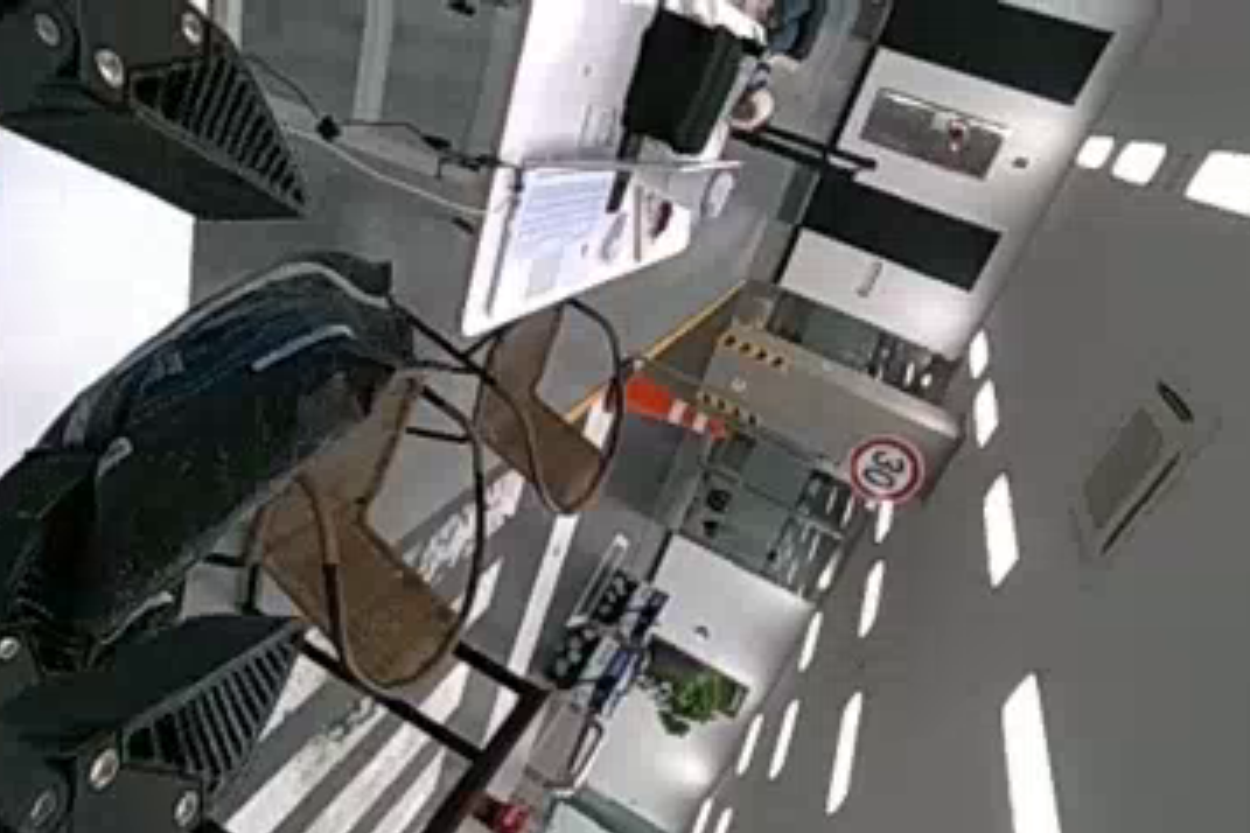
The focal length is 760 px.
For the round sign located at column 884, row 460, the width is 43.4 cm.
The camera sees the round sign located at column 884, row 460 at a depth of 493.7 cm.
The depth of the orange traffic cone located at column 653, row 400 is 493.1 cm.
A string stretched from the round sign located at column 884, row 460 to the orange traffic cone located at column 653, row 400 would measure 155.9 cm.
